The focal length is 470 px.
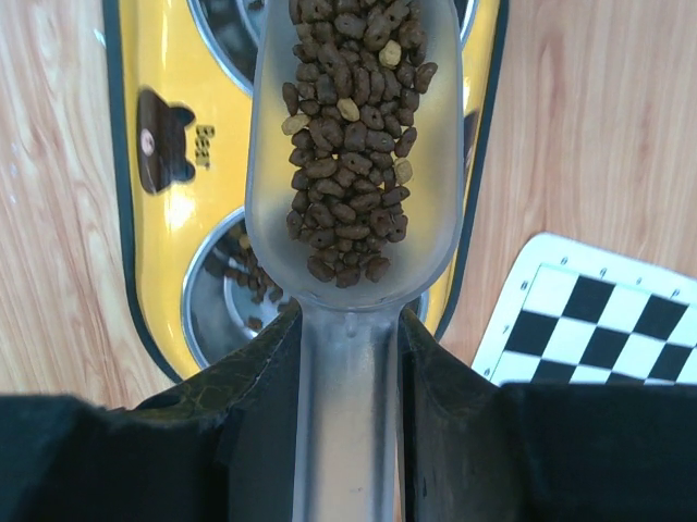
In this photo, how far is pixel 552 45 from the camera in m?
0.287

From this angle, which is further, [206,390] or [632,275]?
[632,275]

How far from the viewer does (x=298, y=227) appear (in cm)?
13.5

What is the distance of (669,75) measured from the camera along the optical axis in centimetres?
30.8

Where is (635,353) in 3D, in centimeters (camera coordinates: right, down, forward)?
(24.5, 7.9, 38.5)

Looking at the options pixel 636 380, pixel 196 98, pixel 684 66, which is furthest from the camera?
pixel 636 380

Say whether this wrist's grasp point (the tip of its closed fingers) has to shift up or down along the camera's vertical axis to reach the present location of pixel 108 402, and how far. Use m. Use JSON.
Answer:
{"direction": "down", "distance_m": 0.076}

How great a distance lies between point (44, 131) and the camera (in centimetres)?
25.3

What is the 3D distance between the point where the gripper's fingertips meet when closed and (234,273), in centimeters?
15.7

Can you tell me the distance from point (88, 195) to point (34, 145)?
0.116 ft

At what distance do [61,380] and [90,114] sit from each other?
0.543 feet

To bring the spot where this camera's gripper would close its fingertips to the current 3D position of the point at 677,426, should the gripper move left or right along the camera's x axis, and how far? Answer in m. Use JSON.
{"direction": "right", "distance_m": 0.022}

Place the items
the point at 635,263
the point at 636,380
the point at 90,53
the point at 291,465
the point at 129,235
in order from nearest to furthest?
the point at 291,465
the point at 90,53
the point at 129,235
the point at 635,263
the point at 636,380

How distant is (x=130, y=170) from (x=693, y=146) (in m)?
0.383

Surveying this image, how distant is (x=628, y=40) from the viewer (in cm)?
29.5

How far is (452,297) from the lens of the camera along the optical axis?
33.0 cm

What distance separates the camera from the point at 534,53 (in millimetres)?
287

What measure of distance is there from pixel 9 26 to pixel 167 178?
10.9cm

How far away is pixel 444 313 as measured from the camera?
12.87 inches

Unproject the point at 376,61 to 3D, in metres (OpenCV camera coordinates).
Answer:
(0.008, -0.055, 0.128)

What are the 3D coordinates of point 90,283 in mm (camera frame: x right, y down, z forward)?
(-153, 13, 284)

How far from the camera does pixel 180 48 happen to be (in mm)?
213

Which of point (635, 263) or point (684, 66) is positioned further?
point (635, 263)

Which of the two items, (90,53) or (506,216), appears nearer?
(90,53)

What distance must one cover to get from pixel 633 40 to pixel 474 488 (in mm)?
352

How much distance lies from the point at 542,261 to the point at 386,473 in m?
0.251

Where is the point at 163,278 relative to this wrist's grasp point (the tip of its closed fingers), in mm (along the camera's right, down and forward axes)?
(-98, -8, 101)
